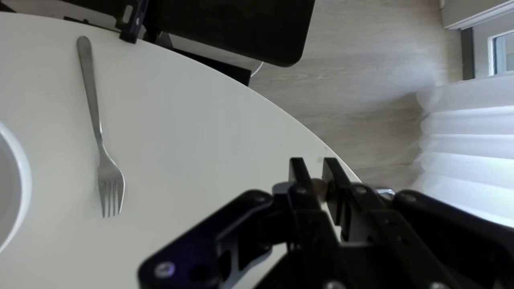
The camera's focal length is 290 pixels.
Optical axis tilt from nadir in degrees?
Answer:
approx. 12 deg
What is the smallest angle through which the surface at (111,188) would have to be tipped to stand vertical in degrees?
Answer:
approx. 84 deg
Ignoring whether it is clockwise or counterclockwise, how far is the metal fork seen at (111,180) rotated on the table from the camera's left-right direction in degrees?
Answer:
approx. 84 deg
